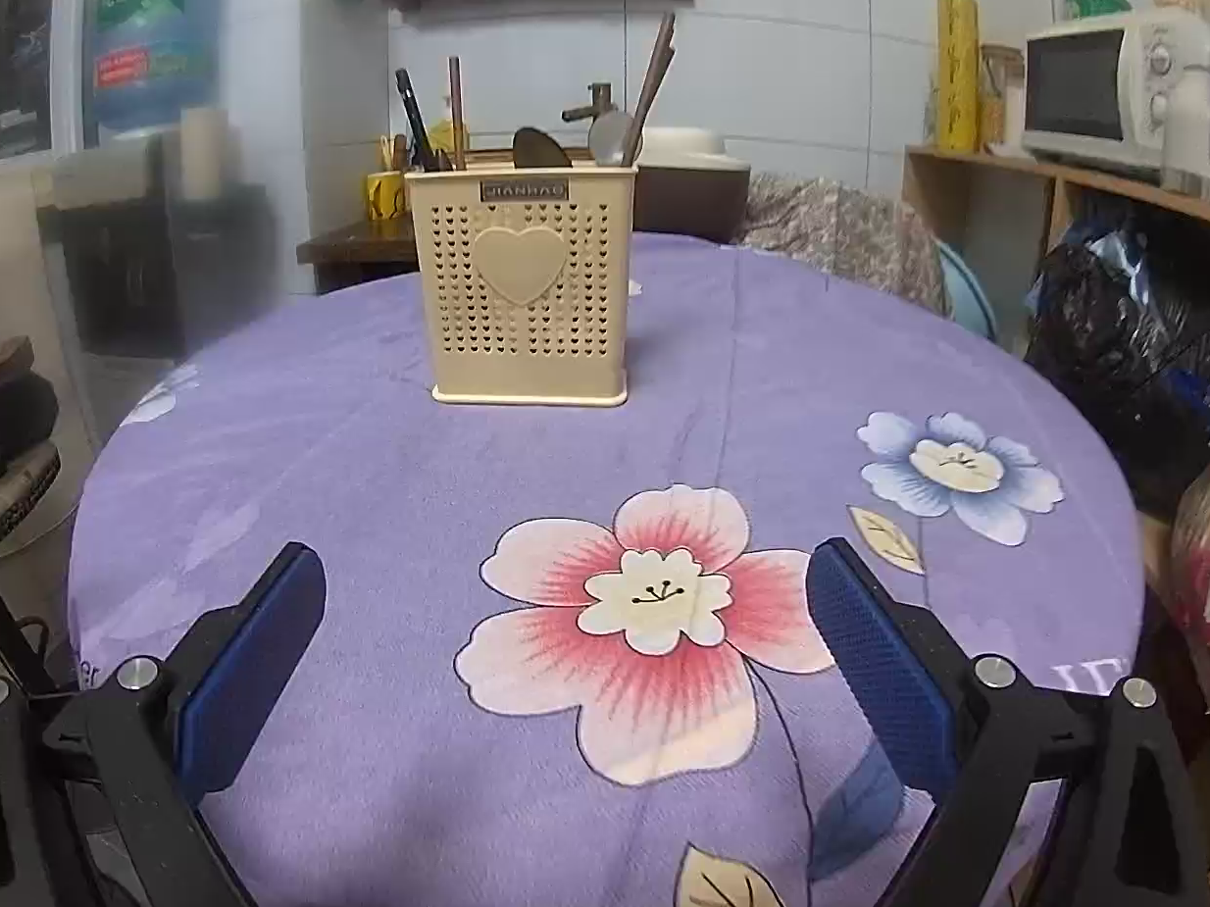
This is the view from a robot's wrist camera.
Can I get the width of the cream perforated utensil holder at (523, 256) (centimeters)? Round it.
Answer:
13 centimeters
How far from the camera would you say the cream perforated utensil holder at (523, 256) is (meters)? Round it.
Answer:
0.36 meters
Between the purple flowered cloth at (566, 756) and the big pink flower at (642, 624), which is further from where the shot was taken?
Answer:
the big pink flower
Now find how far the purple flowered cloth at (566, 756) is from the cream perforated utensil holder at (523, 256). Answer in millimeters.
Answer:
275 millimeters
